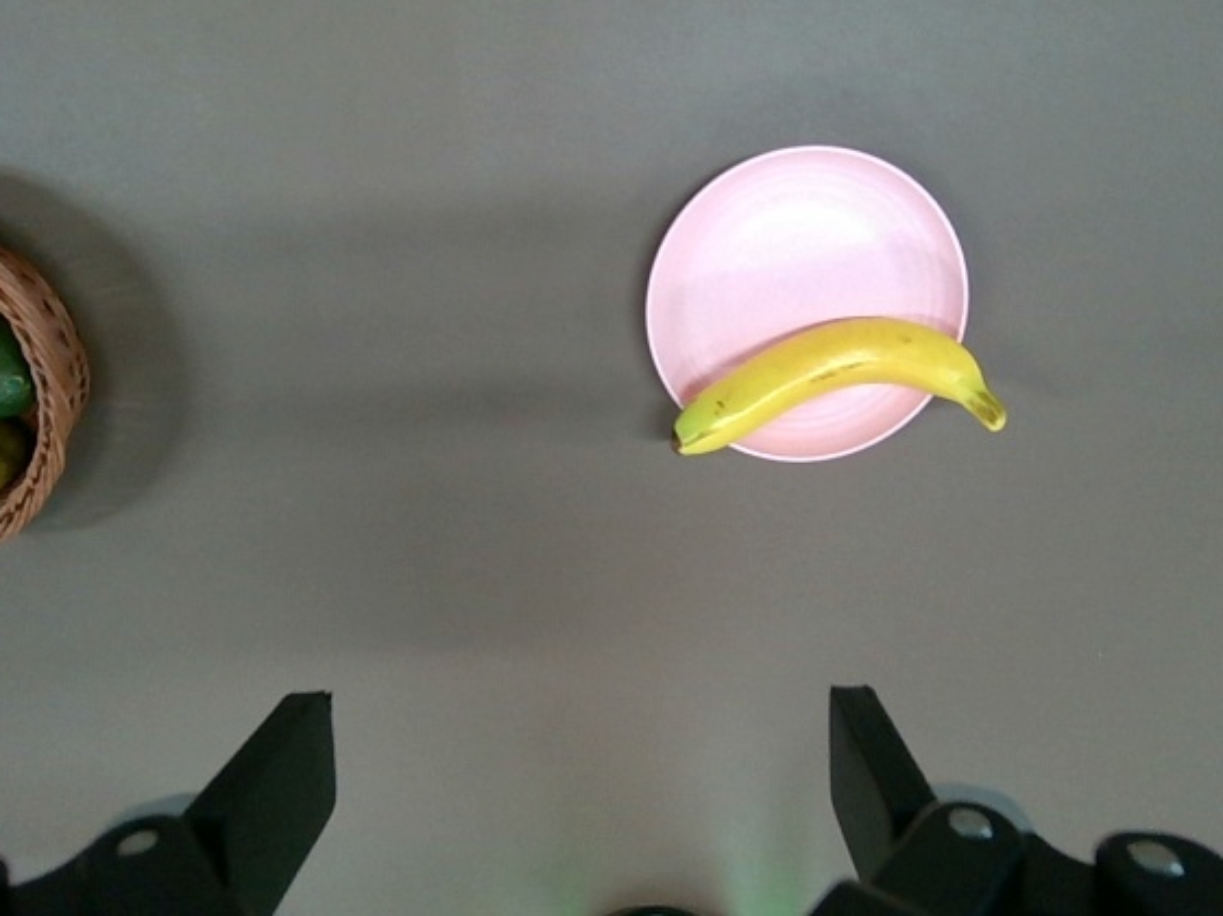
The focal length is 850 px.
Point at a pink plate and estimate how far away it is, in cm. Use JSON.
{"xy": [809, 234], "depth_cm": 52.2}
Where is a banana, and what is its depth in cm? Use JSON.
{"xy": [853, 350], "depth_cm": 50.5}
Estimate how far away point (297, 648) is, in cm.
62.3
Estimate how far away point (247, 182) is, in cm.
52.4
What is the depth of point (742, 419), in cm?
51.1
